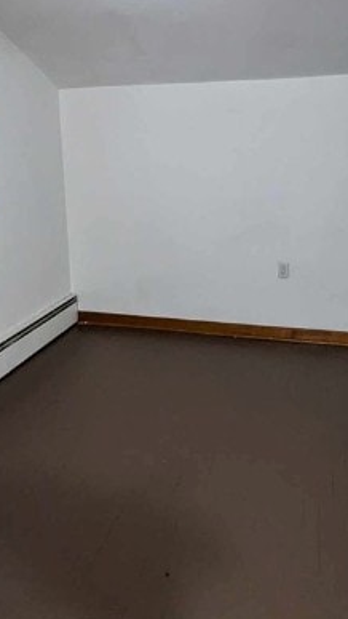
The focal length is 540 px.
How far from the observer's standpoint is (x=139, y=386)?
3105mm

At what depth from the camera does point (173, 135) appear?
349cm

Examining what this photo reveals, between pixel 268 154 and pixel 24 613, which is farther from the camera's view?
pixel 268 154

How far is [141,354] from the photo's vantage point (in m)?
3.53

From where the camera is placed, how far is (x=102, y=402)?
2.95 meters

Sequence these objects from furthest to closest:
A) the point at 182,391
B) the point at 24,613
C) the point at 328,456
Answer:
1. the point at 182,391
2. the point at 328,456
3. the point at 24,613

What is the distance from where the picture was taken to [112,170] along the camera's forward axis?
370cm

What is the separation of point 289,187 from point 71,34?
1615 millimetres

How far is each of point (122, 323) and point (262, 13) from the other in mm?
2334

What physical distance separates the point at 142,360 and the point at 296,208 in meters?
1.38

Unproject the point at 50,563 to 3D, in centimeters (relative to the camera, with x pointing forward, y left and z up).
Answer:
(189, 41, -83)

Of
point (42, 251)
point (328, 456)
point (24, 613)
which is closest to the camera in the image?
point (24, 613)

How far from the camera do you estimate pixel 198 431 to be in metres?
2.65

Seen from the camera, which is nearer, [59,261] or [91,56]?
[91,56]

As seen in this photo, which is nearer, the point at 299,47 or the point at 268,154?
the point at 299,47

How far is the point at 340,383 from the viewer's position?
3086 millimetres

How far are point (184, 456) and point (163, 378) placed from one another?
2.59ft

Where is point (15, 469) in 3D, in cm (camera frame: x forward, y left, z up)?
(239, 68, -67)

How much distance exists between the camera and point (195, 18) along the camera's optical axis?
2.60 metres

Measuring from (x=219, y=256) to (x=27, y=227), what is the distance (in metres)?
1.28

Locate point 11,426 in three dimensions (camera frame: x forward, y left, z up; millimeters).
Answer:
(2727, 799, -557)

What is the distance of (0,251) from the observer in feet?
10.2

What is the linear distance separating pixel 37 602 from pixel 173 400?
4.35 feet
